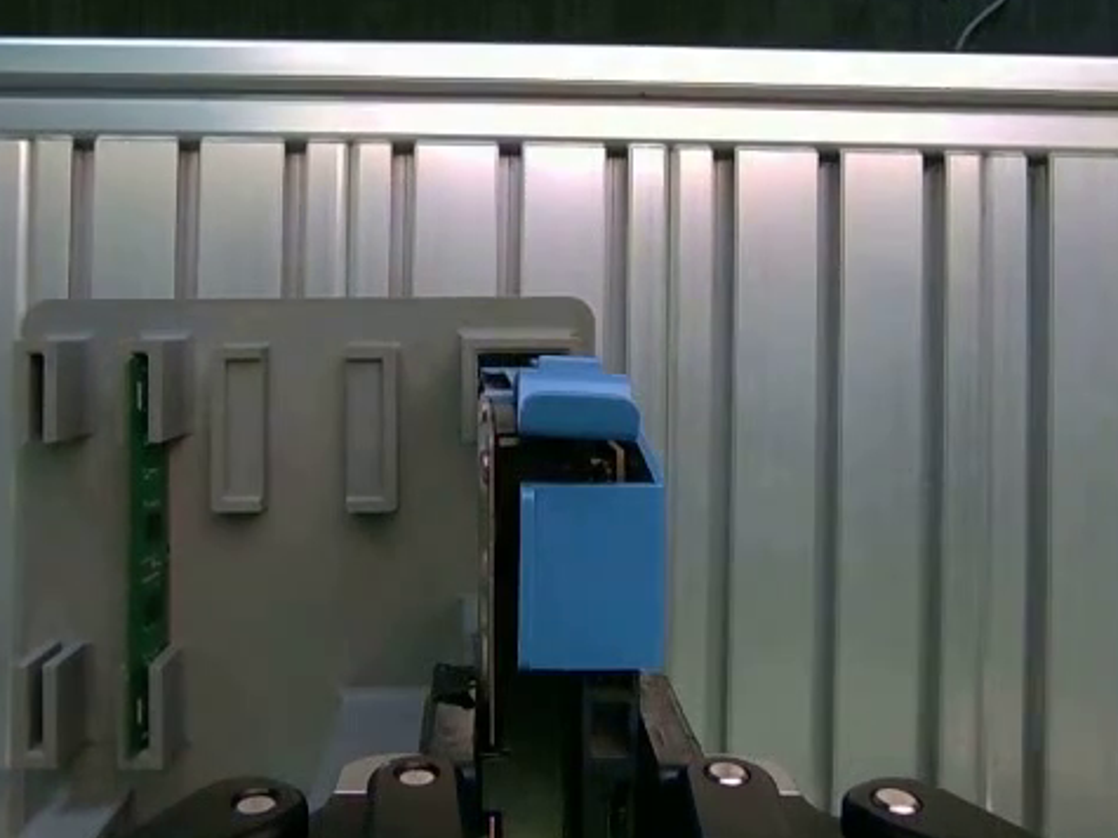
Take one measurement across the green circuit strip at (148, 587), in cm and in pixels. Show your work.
Actual size ≈ 13.2 cm
Opposite edges: (148, 358), (148, 747)
Apparent size = 747 - 358 = 389 px
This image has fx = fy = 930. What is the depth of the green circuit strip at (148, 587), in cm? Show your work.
Distance from the camera = focal length * actual size / apparent size = 930 * 13.2 / 389 = 31.6 cm
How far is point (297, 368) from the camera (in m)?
0.332
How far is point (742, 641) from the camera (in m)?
0.343
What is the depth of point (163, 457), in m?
0.327
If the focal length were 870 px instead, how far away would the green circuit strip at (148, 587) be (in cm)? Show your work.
Distance from the camera = focal length * actual size / apparent size = 870 * 13.2 / 389 = 29.5 cm
